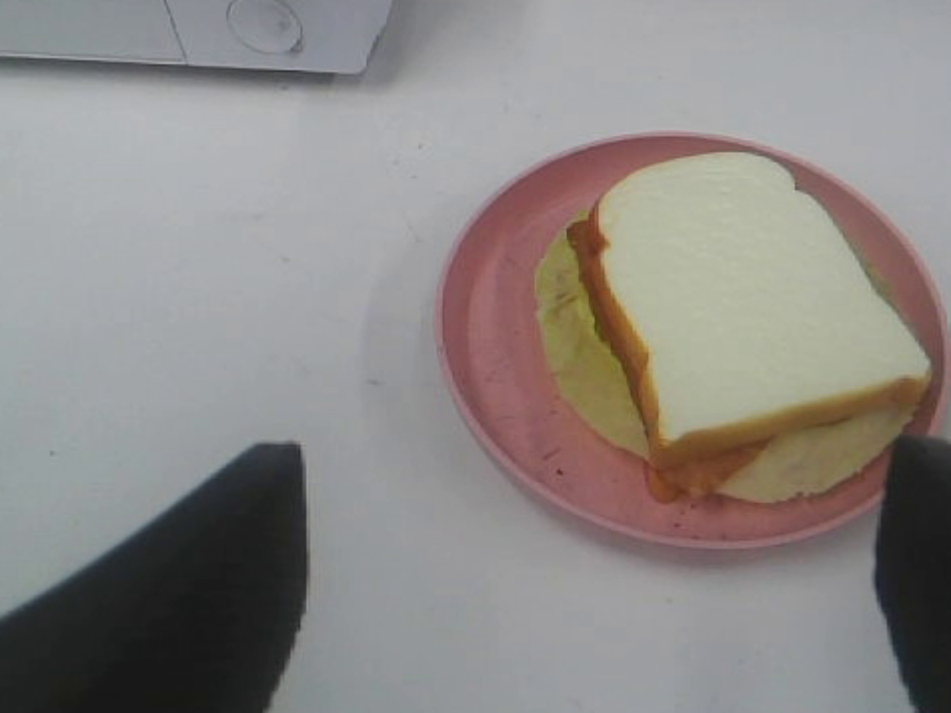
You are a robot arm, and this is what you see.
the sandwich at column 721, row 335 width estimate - 12.4 centimeters
